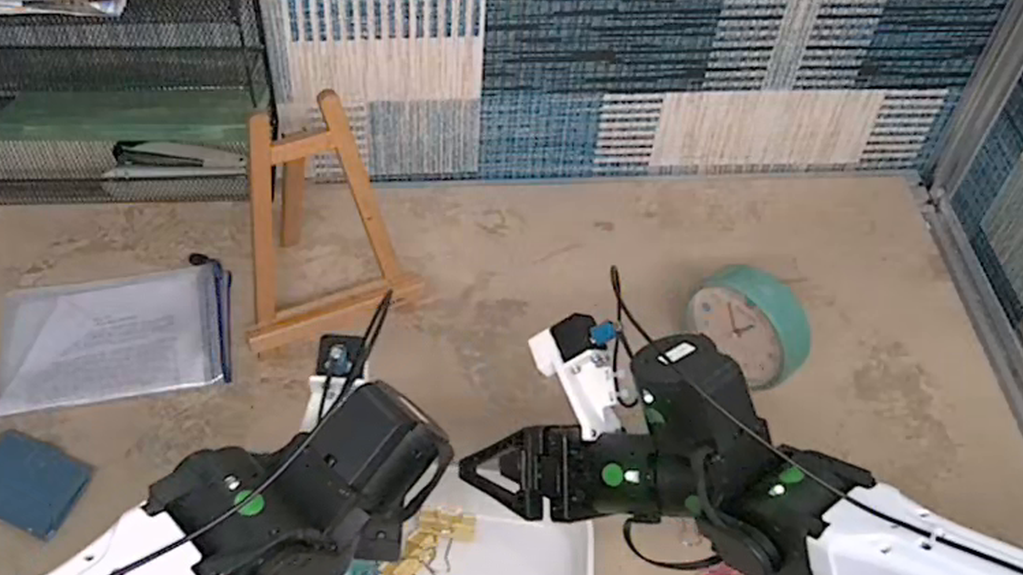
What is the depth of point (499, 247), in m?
1.169
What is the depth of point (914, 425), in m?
1.018
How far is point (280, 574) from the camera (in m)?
0.519
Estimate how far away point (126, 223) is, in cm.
119.9
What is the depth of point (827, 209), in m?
1.217
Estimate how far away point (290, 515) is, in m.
0.530
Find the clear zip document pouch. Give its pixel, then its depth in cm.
(68, 346), 108.1 cm
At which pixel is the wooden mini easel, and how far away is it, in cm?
(323, 254), 116.9 cm
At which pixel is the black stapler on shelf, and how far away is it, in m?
(131, 150), 1.121 m
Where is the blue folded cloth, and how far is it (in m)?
(14, 469), 0.981 m
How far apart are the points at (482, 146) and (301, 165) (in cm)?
31.2
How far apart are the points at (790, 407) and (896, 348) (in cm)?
15.2
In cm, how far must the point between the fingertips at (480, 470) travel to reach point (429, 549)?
16.4
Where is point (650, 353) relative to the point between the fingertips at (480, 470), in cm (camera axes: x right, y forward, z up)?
10.4, -12.5, 10.0
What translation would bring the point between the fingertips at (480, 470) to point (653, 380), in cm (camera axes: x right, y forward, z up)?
9.9, -15.4, 8.5
